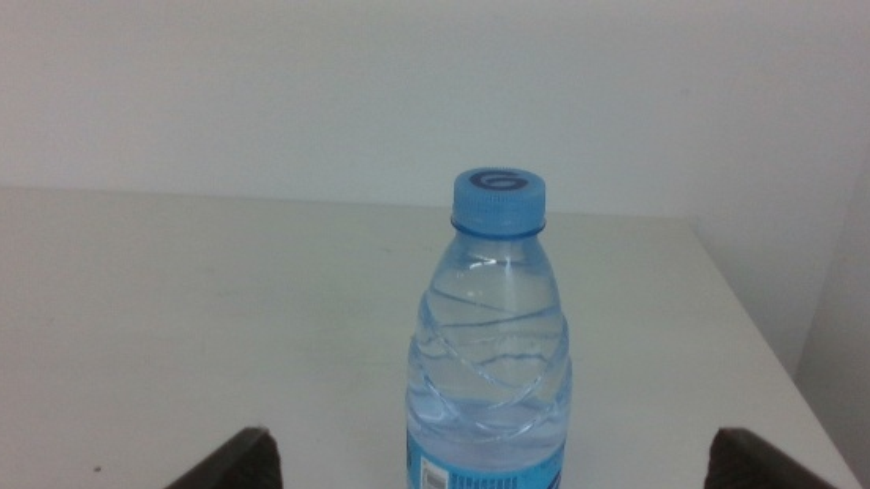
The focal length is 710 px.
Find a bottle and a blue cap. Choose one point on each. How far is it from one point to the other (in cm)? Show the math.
Bottle: at (489, 368), depth: about 24.2 cm
Blue cap: at (497, 191), depth: about 22.9 cm
Gap in the image plane: about 5.8 cm
Depth gap = 24.2 - 22.9 = 1.3 cm
Total distance = sqrt(gap in the image plane^2 + depth gap^2) = sqrt(5.8^2 + 1.3^2) = 5.9 cm
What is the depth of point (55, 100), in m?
0.611
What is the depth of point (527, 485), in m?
0.265
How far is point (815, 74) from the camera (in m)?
0.588
